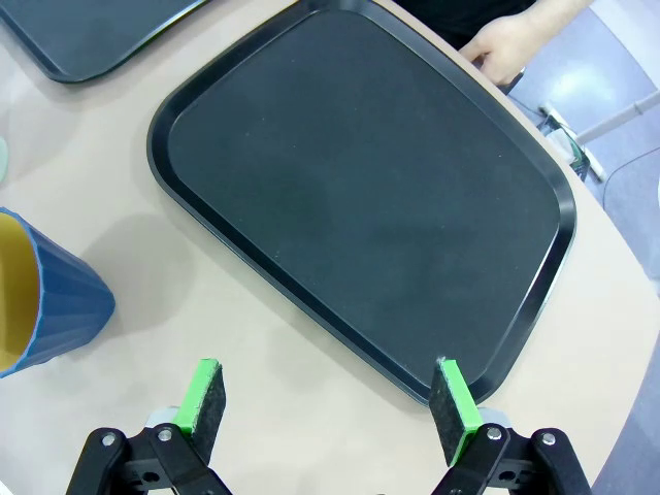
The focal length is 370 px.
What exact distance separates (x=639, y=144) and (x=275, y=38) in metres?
2.50

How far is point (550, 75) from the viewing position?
153.0cm

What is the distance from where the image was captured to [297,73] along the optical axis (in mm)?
286

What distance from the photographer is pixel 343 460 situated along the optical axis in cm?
25.2

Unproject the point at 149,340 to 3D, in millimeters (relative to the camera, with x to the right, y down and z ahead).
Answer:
(-127, 58, 236)

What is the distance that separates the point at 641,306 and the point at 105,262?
1.874ft

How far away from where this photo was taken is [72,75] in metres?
0.24

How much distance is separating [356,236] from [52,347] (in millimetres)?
213

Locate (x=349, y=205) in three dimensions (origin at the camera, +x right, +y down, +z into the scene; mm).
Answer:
(14, -39, 277)

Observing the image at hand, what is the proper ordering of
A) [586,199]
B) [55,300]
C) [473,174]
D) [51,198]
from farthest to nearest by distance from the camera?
1. [586,199]
2. [473,174]
3. [51,198]
4. [55,300]

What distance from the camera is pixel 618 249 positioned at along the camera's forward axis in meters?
0.35

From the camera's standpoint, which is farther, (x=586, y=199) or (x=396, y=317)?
(x=586, y=199)

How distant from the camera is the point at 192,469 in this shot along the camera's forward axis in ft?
0.24

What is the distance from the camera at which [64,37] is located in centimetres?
24.5

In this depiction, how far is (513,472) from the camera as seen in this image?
0.271 ft

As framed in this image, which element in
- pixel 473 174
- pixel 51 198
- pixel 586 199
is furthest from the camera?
pixel 586 199

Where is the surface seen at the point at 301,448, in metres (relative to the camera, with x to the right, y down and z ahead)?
(-0.021, 0.139, 0.247)

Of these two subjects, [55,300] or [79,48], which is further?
[79,48]

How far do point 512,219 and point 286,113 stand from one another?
0.710ft

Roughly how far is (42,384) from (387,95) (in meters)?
0.37

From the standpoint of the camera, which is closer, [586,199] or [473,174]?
[473,174]

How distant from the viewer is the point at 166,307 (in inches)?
9.52

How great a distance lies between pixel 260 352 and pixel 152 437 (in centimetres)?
16.9
